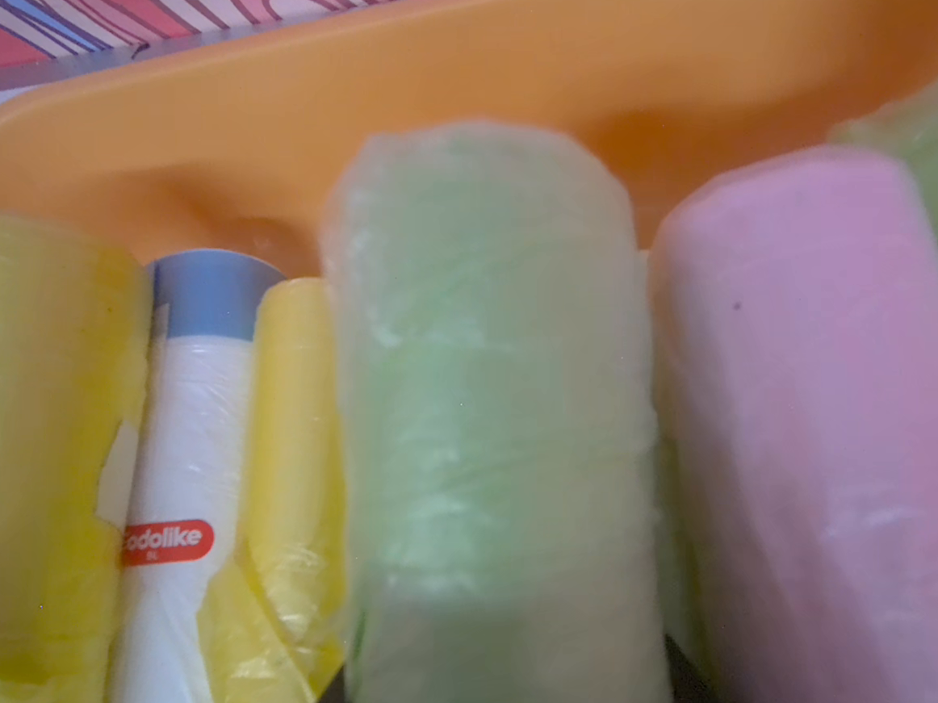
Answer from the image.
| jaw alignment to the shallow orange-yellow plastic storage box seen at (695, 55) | 5.2 cm to the right and 9.0 cm up |
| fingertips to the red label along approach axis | 4.7 cm |
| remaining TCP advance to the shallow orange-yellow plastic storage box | 11.3 cm |
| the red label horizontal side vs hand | left |
